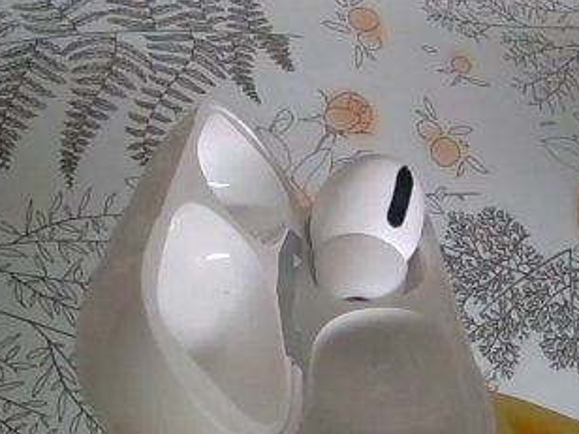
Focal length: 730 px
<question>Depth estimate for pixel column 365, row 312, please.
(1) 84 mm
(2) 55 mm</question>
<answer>(1)</answer>
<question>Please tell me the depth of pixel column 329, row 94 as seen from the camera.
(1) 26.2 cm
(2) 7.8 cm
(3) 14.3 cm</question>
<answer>(1)</answer>
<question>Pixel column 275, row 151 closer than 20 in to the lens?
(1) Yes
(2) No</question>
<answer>(1)</answer>
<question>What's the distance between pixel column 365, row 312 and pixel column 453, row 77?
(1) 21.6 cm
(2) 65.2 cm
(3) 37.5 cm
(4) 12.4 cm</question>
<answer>(1)</answer>
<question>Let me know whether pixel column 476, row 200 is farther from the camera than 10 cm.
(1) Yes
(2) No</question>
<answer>(1)</answer>
